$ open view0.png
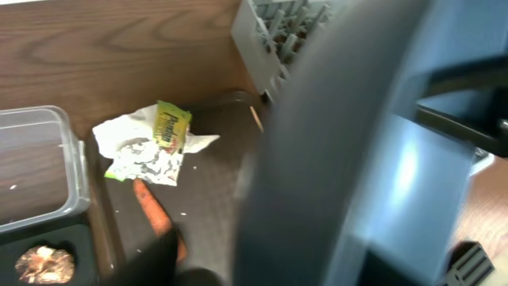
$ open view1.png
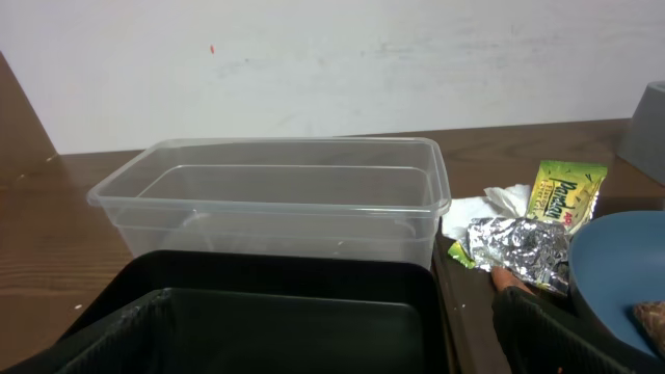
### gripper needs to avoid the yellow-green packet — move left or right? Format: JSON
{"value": "left"}

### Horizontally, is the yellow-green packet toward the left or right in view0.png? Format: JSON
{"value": "left"}

